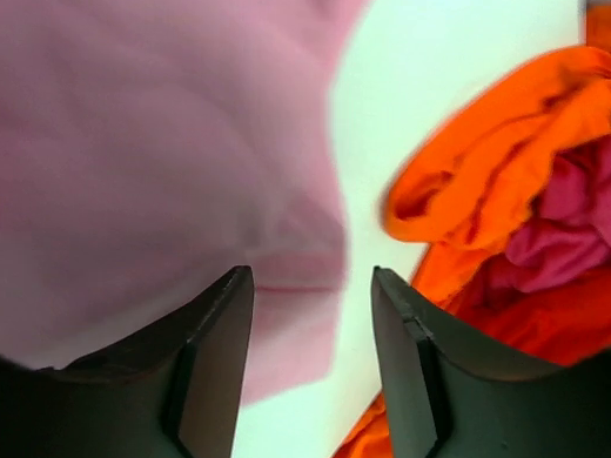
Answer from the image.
Tell me whether the pink cloth at 134,78 sits left of the fingers. (Y/N)

Y

How far must I push the gripper forward so the fingertips line up with the pink cloth at 134,78? Roughly is fine. Tell me briefly.

Around 7 mm forward.

